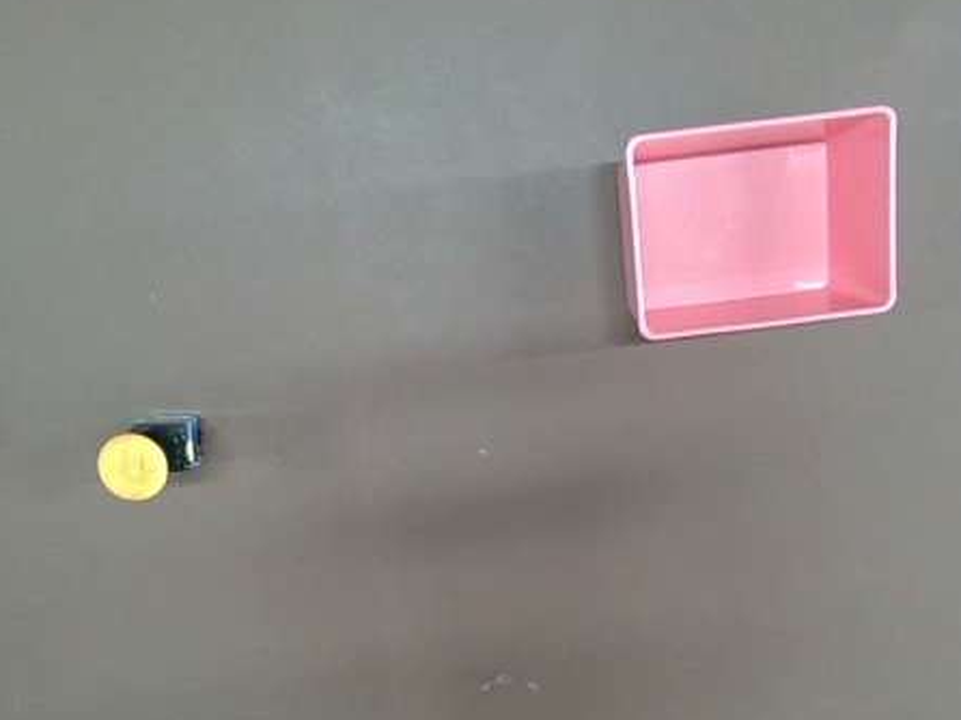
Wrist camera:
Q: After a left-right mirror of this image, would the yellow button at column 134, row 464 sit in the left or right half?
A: Right.
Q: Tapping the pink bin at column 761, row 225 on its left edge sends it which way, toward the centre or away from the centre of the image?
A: Away from the centre.
